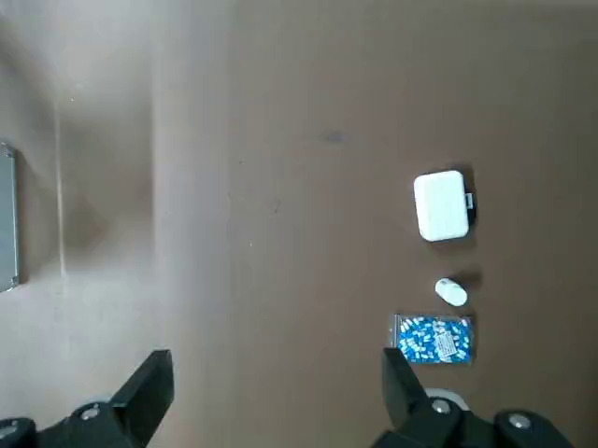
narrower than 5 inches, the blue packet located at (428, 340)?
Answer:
Yes.
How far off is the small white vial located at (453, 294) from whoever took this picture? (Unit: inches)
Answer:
The camera is 22.9 inches from the small white vial located at (453, 294).
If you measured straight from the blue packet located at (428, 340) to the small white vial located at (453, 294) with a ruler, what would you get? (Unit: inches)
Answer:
About 4.0 inches apart.
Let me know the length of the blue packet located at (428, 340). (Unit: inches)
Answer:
Roughly 5.7 inches at its longest.
